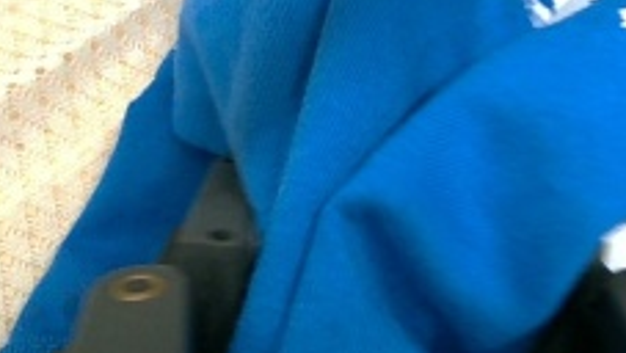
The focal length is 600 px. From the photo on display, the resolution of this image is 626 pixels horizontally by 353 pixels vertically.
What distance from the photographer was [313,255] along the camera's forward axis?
65 mm

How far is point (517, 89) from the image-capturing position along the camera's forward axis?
6.7cm

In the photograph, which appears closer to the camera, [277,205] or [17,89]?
[277,205]

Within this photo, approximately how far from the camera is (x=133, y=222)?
109 mm

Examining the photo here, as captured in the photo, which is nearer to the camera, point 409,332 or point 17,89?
point 409,332

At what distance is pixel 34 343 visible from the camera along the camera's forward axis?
102mm

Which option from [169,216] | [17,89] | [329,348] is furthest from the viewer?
[17,89]

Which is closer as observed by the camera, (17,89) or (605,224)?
(605,224)

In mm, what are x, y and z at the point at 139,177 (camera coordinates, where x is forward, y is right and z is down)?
(110, -32, 0)

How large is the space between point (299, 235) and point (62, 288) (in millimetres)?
60

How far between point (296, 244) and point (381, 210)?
10 millimetres

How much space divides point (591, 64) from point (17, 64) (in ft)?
0.394

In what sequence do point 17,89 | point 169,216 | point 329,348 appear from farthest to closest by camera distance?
point 17,89 > point 169,216 > point 329,348

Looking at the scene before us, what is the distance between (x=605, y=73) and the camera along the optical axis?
0.068 meters

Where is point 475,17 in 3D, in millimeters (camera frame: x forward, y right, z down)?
(71, 19, -19)

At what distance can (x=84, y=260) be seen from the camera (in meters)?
0.109

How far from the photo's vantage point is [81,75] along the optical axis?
0.450 feet

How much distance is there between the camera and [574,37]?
7.0 cm

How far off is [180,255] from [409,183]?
2.8 centimetres

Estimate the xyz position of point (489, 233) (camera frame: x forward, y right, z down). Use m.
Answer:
(0.067, 0.020, 0.006)

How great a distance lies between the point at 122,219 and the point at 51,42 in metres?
0.055

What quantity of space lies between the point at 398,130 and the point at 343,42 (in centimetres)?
1.2

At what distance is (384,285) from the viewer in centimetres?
6.6
